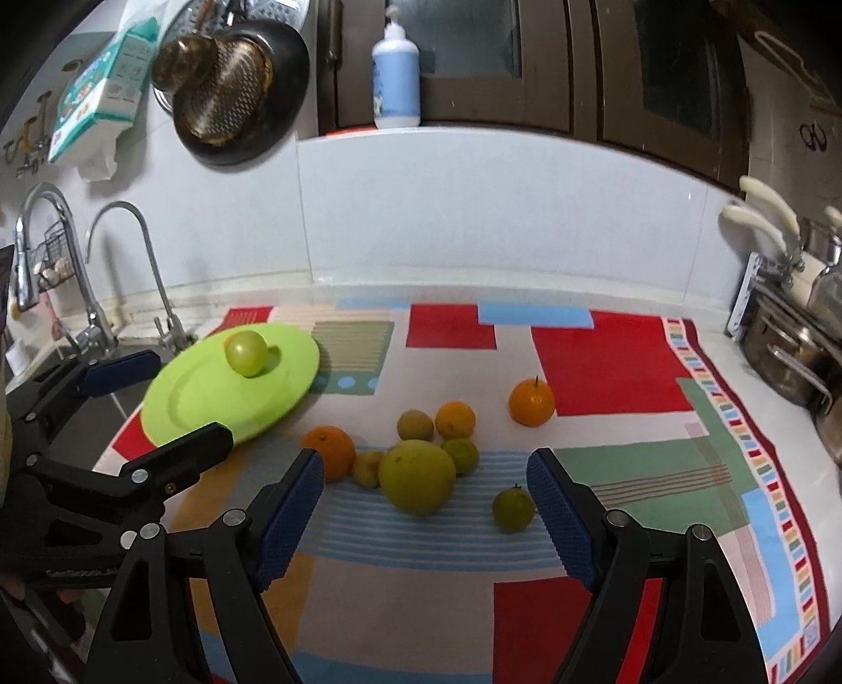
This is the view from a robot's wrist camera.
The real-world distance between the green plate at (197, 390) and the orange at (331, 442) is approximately 0.210 metres.
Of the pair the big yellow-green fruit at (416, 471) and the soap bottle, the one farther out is the soap bottle.
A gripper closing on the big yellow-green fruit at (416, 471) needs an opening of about 0.047 metres.
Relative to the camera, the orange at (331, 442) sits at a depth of 0.216 metres.
